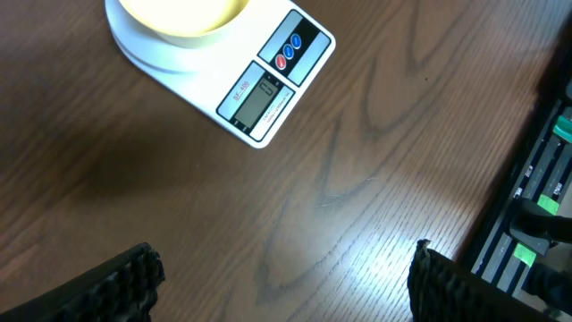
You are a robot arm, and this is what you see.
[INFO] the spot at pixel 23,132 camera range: 289 millimetres.
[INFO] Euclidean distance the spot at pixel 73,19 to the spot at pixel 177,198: 220 millimetres.
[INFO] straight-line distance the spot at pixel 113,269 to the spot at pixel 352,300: 284 millimetres.
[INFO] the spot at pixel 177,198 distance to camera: 298 millimetres.
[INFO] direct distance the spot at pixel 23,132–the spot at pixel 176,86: 161 millimetres.
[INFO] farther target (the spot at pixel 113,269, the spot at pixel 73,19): The spot at pixel 73,19.
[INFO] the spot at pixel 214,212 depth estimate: 301 millimetres.
